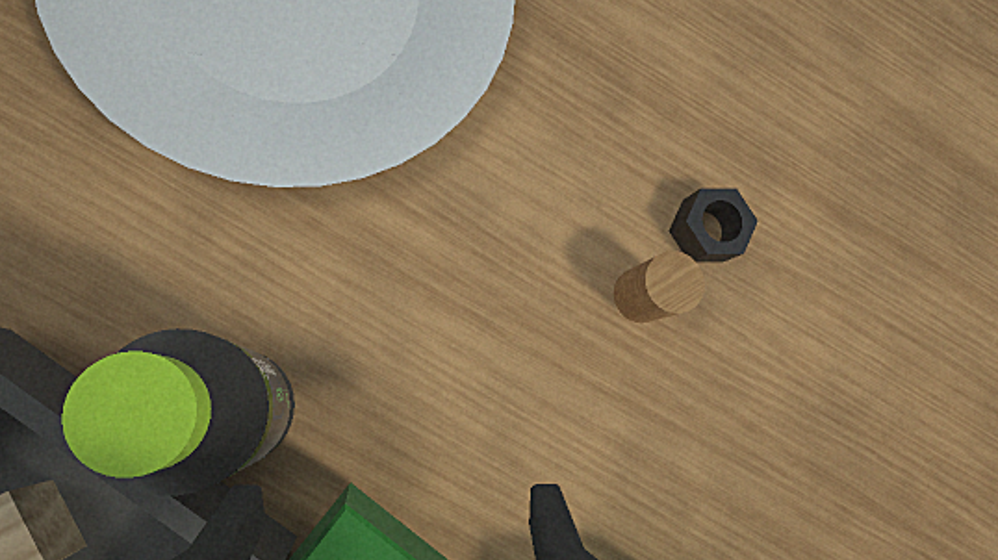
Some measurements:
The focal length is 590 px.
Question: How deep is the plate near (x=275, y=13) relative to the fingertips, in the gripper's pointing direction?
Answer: 15.4 cm

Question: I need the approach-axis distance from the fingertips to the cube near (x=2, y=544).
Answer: 1.8 cm

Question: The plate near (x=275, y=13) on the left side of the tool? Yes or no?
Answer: yes

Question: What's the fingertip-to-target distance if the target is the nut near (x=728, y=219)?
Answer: 21.4 cm

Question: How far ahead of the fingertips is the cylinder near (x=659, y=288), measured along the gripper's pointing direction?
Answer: 9.0 cm

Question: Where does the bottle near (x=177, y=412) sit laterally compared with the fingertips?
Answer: 5.0 cm left

